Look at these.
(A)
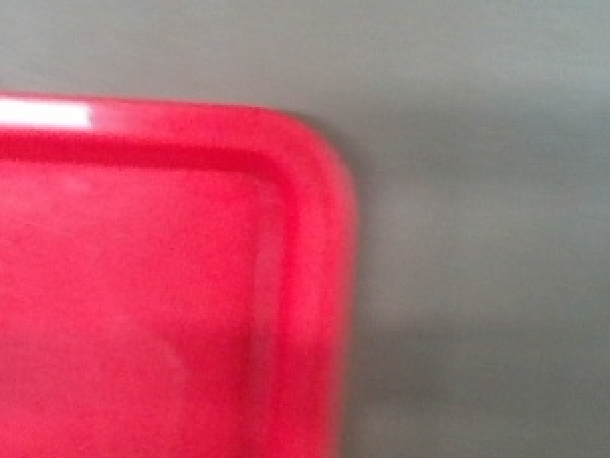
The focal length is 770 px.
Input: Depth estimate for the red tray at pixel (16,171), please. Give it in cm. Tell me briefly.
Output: 27.5 centimeters or so.
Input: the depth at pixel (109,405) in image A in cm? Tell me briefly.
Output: Approximately 29.2 centimeters.
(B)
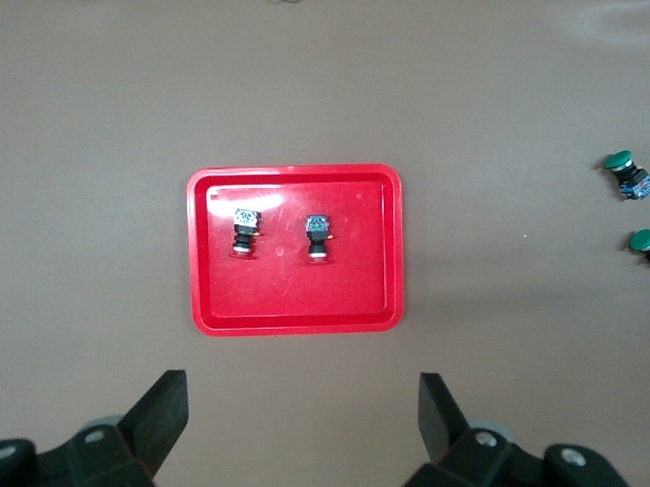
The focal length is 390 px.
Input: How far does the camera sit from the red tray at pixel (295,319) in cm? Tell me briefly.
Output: Estimated at 64.3 centimeters.
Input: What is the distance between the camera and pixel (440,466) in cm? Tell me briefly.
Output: 8.8 centimeters or so.
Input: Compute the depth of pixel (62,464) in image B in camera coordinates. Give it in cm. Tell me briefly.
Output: It's about 10.0 centimeters away.
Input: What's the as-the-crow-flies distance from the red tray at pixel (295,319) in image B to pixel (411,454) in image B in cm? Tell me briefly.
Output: Somewhere around 31.1 centimeters.
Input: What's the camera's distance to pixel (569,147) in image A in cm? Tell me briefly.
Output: Close to 29.6 centimeters.
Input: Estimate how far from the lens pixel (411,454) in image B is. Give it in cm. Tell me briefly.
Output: Close to 67.1 centimeters.
